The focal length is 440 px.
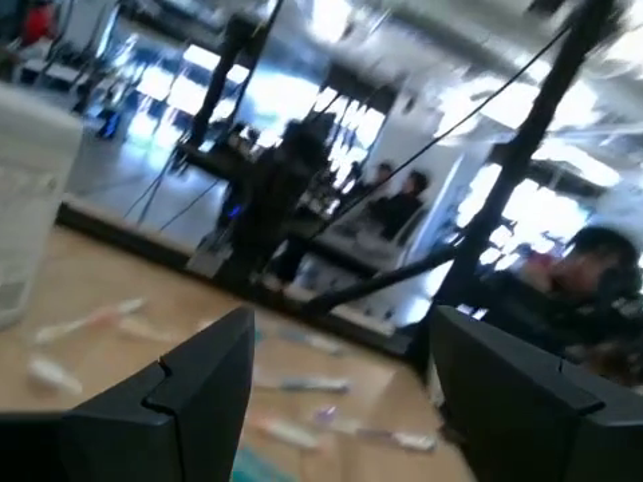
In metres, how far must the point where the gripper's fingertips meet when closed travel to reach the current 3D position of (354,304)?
0.779

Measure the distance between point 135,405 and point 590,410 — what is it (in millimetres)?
62

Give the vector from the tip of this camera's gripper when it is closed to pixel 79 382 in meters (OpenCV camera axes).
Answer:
(-0.227, 0.110, 0.274)

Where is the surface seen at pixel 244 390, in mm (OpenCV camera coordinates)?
(-17, 33, 94)

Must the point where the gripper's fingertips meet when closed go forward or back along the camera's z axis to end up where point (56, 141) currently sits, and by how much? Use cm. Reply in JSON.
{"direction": "forward", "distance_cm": 26.3}

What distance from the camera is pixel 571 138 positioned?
4408 millimetres

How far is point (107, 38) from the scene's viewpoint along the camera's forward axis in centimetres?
481.1

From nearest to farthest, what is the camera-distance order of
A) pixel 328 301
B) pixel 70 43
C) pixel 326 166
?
1. pixel 326 166
2. pixel 328 301
3. pixel 70 43

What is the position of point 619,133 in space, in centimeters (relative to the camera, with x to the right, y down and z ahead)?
(283.7, -102.9, 425.6)

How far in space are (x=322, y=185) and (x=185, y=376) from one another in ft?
1.774

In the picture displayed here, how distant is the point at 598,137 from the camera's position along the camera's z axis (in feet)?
14.219

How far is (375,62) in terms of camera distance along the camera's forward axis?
432.9 cm

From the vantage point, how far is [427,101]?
4.365 metres

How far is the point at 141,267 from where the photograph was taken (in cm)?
68.2

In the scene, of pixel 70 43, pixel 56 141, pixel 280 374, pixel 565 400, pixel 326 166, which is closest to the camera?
pixel 565 400

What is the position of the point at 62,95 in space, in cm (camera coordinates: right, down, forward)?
(-284.2, -159.3, 459.9)

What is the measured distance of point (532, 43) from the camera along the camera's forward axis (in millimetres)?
3960

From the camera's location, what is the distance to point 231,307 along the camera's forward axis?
69.1 centimetres

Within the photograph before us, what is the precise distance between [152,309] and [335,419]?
27.7 centimetres

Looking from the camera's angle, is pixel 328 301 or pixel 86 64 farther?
pixel 86 64

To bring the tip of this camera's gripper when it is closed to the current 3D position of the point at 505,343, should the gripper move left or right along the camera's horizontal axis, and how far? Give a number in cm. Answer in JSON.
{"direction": "right", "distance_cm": 3.0}

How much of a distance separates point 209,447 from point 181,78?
216.04 inches

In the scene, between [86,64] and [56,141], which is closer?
[56,141]

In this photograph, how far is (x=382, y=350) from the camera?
779 millimetres

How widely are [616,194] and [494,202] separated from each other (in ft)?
14.677

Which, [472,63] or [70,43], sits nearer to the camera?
[472,63]
